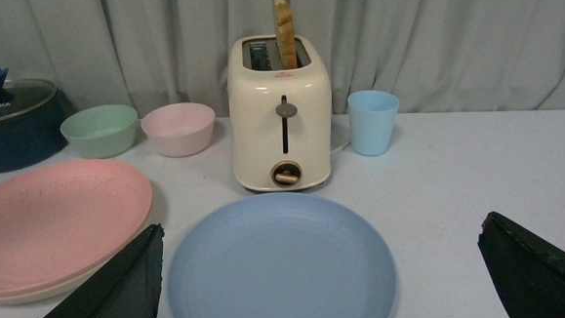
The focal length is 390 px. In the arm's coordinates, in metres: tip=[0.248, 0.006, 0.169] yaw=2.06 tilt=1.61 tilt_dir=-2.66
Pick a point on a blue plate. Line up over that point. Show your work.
Blue plate: at (283, 279)
Where the gripper would land: below the image
Offset right in the image ≈ -0.007 m
Offset up in the image ≈ 0.204 m
Image right, in the arm's axes = (cos(yaw), sin(yaw)) = (cos(2.06), sin(2.06)) = (-0.470, 0.883)
Image up, in the arm's axes = (-sin(yaw), cos(yaw)) = (-0.883, -0.470)
Move = offset right * image right + offset up * image up = -0.007 * (-0.470, 0.883) + 0.204 * (-0.883, -0.470) = (-0.177, -0.102) m
Goal = tip + move = (0.248, 0.006) + (-0.177, -0.102) = (0.071, -0.096) m
Distance to move = sqrt((-0.177)^2 + (-0.102)^2) = 0.204 m
Lined up to begin with (within 0.02 m)? 0.204 >= 0.02, so no
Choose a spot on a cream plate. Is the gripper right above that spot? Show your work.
Cream plate: at (11, 296)
Where the gripper would land: below the image
Offset right in the image ≈ -0.258 m
Offset up in the image ≈ 0.169 m
Image right, in the arm's axes = (cos(yaw), sin(yaw)) = (cos(2.06), sin(2.06)) = (-0.470, 0.883)
Image up, in the arm's axes = (-sin(yaw), cos(yaw)) = (-0.883, -0.470)
Move = offset right * image right + offset up * image up = -0.258 * (-0.470, 0.883) + 0.169 * (-0.883, -0.470) = (-0.028, -0.307) m
Goal = tip + move = (0.248, 0.006) + (-0.028, -0.307) = (0.220, -0.301) m
Distance to move = sqrt((-0.028)^2 + (-0.307)^2) = 0.308 m
Lined up (within 0.02 m)? 0.308 >= 0.02, so no
